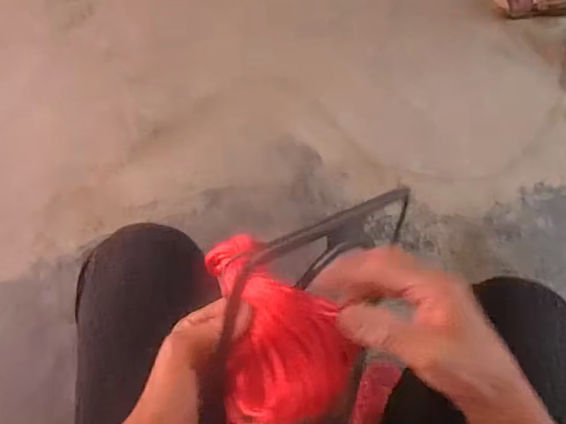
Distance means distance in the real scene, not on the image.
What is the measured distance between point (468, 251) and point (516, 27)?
0.658 m

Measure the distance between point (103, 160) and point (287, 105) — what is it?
0.419m

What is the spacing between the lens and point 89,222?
3.308 feet

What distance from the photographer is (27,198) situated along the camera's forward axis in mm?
1029

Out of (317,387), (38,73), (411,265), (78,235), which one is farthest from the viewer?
(38,73)

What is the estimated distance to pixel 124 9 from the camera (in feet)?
4.052

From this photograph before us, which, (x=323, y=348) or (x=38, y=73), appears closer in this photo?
(x=323, y=348)

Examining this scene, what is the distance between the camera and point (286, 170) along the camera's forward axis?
107.0 centimetres

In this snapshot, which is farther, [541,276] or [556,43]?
[556,43]

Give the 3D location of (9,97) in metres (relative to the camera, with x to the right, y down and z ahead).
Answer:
(-0.626, -0.260, 1.128)

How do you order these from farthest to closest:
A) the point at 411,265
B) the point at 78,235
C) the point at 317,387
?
the point at 78,235 → the point at 411,265 → the point at 317,387

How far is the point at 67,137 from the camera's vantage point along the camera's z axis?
108.8 cm

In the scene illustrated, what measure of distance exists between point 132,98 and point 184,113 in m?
0.125

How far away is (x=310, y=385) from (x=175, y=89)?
939mm

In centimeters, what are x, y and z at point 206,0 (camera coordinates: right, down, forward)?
(-19.6, -53.6, 126.5)

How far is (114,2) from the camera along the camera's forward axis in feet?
4.086

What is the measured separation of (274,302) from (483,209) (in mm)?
809

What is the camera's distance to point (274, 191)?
1.052 meters

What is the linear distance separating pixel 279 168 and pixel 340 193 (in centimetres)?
14.2

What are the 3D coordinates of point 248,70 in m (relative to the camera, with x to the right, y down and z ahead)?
(-0.082, -0.330, 1.171)

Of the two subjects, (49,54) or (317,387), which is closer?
(317,387)

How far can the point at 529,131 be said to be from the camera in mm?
1101

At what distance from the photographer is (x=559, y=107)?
1.152m
